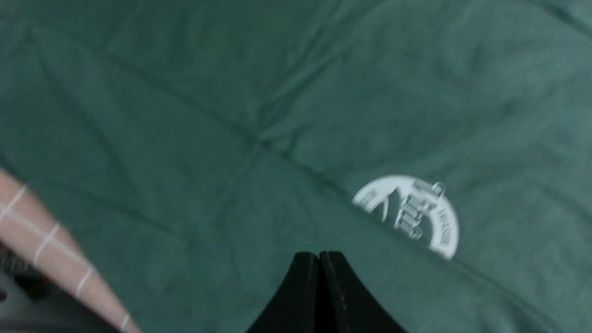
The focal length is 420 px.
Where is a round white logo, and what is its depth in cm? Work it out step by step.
Pixel: (424, 202)
Edges: (374, 180), (459, 229)
Apparent size = sqrt((459 - 374)^2 + (229 - 180)^2) = 98 px
True size: about 7.1 cm
Depth = focal length * true size / apparent size = 420 * 7.1 / 98 = 30.4 cm
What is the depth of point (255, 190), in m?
0.328
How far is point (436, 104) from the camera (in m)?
0.334
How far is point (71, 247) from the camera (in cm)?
34.2
